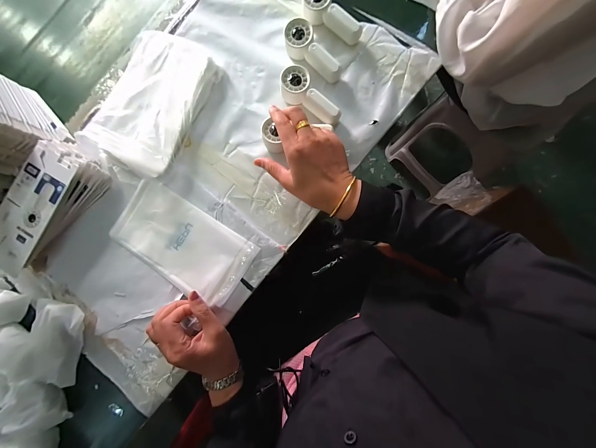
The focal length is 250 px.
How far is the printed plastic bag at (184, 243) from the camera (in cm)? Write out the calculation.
Edges: (126, 206), (240, 281)
Real size ≈ 22.0 cm
Size in pixels = √((240 − 126)² + (281 − 206)²) = 136 px
Distance = focal length × real size / size in pixels = 250 × 22.0 / 136 = 40.4 cm
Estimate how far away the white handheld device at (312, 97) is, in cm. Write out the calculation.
Edges: (286, 68), (333, 126)
Real size ≈ 11.9 cm
Size in pixels = √((333 − 286)² + (126 − 68)²) = 75 px
Distance = focal length × real size / size in pixels = 250 × 11.9 / 75 = 39.7 cm
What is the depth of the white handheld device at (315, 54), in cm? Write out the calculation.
Edges: (289, 21), (334, 83)
Real size ≈ 12.2 cm
Size in pixels = √((334 − 289)² + (83 − 21)²) = 77 px
Distance = focal length × real size / size in pixels = 250 × 12.2 / 77 = 39.6 cm
